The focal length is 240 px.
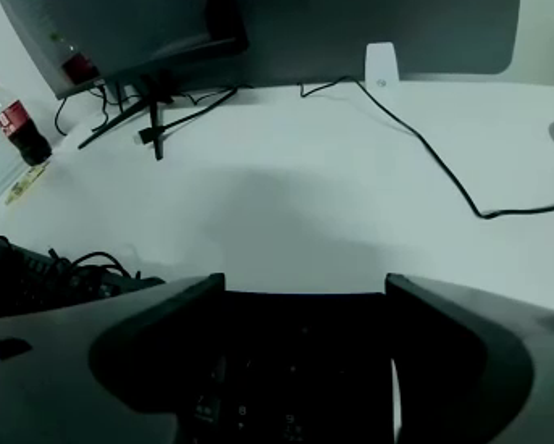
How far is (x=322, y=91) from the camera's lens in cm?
29.1

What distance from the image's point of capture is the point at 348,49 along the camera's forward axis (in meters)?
0.241

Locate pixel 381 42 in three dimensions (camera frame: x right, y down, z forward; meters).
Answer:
(0.120, -0.202, 0.215)

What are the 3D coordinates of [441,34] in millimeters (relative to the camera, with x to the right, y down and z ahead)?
(179, -195, 178)

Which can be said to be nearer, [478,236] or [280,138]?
[478,236]

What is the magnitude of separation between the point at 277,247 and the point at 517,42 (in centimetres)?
33.8

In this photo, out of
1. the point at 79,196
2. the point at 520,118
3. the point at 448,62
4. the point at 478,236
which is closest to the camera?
the point at 478,236

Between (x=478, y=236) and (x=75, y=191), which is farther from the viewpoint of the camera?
(x=75, y=191)

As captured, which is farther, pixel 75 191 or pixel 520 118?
pixel 75 191

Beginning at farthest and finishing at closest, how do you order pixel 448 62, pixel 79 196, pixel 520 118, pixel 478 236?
pixel 79 196 → pixel 448 62 → pixel 520 118 → pixel 478 236

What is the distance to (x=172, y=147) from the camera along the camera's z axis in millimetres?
311

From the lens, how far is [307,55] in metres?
0.271

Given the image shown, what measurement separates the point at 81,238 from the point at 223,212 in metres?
0.184

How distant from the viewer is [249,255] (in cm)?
17.7

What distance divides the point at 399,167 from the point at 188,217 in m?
0.187

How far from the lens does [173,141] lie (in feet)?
1.052

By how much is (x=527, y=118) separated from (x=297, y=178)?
24.3cm

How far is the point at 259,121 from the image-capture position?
286 mm

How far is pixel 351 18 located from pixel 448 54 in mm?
121

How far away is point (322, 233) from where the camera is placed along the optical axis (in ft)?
0.556

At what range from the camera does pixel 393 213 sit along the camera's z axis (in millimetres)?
159

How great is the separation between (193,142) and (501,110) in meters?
0.367

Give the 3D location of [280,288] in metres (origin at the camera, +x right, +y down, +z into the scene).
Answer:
(0.002, 0.041, 0.156)
